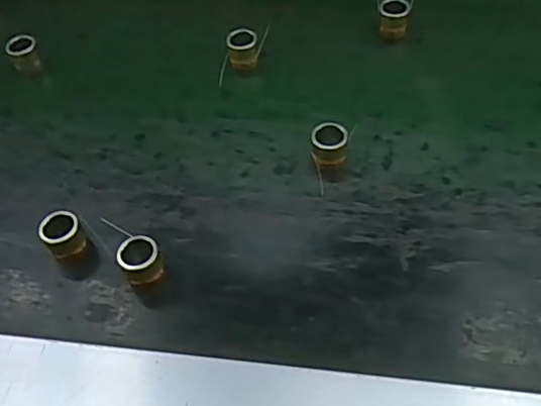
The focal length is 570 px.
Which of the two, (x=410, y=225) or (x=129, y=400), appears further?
(x=410, y=225)

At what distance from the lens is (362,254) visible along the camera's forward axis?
0.954 feet

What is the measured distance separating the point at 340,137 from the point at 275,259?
77mm

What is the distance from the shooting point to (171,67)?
388 mm

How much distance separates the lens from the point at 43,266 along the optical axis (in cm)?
29.3

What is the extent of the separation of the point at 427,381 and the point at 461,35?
0.242 m

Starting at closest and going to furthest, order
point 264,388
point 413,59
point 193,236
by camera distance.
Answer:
point 264,388
point 193,236
point 413,59

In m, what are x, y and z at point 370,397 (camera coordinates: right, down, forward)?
(0.042, 0.081, 0.238)

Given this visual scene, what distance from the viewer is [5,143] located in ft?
1.154

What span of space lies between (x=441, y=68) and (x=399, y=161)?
8.2cm

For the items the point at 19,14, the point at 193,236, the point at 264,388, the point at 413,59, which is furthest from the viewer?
the point at 19,14

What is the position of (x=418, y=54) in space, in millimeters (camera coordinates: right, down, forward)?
(97, -98, 374)

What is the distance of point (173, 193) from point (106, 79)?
0.114 meters

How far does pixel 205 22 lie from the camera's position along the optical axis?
0.406 metres

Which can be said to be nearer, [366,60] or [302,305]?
[302,305]

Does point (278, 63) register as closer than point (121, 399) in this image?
No

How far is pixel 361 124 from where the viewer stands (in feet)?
1.120

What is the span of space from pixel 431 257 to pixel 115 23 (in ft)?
0.918

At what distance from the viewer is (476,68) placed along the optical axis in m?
0.361

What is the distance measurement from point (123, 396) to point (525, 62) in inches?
12.12

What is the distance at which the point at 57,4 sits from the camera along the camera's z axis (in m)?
0.422

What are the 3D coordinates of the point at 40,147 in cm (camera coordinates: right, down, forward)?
(-14.1, -3.4, 35.0)

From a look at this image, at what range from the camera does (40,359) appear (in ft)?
0.840
